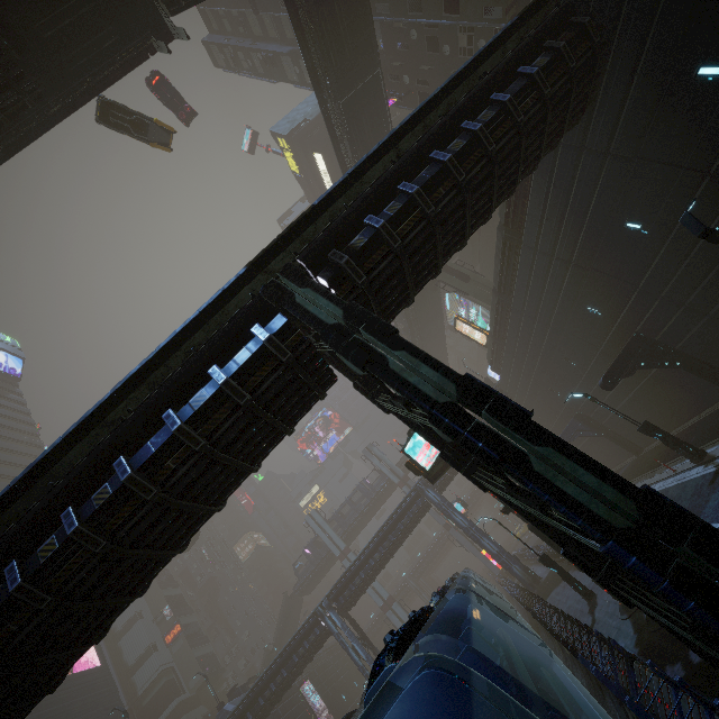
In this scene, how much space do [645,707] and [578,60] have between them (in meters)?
17.5

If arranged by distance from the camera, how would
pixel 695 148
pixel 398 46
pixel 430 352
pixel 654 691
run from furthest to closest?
pixel 430 352, pixel 398 46, pixel 695 148, pixel 654 691

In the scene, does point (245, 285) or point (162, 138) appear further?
point (162, 138)

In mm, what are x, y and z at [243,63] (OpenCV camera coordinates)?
(-13898, -35382, 42969)

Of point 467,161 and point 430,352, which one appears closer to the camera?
point 467,161

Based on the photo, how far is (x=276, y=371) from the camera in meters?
8.39

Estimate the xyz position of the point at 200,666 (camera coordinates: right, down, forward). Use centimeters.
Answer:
(-2569, 4965, 5809)

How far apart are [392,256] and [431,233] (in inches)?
63.1

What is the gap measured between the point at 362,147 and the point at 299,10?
8.62 metres

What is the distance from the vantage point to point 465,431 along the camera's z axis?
240 inches

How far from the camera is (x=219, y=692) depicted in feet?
229

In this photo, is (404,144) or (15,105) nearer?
(404,144)

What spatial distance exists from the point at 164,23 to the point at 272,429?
22.7 meters

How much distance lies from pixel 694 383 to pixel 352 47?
1093 inches

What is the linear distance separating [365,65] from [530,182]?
47.8 feet

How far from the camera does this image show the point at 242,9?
37750 millimetres

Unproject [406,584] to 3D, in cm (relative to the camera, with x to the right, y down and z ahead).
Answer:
(955, 4613, 7362)

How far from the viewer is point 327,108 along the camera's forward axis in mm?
23938

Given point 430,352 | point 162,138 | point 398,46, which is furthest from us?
point 430,352

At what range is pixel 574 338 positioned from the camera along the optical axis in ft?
76.4

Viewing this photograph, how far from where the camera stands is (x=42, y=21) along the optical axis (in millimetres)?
15203

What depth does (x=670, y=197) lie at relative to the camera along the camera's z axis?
13.5m

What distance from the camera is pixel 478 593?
16.9 m
